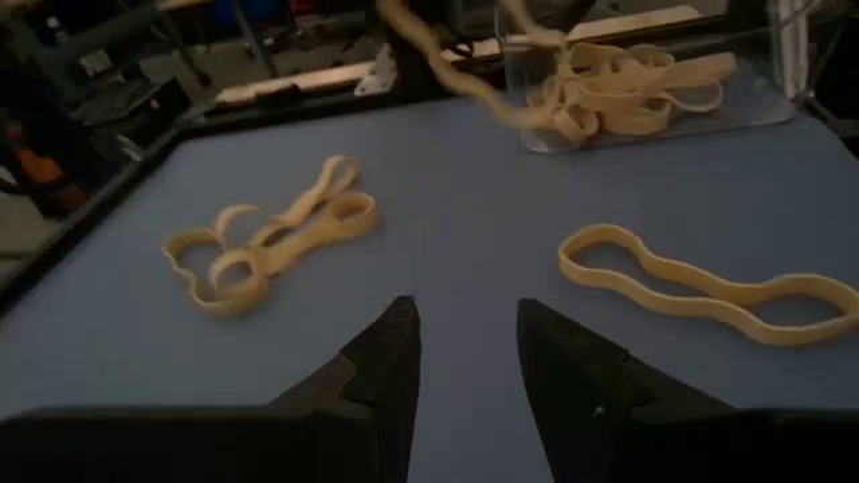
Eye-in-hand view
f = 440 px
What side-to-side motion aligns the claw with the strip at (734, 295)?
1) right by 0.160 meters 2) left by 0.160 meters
1
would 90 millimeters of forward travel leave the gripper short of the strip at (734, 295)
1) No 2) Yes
2
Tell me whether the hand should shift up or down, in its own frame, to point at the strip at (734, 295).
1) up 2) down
2
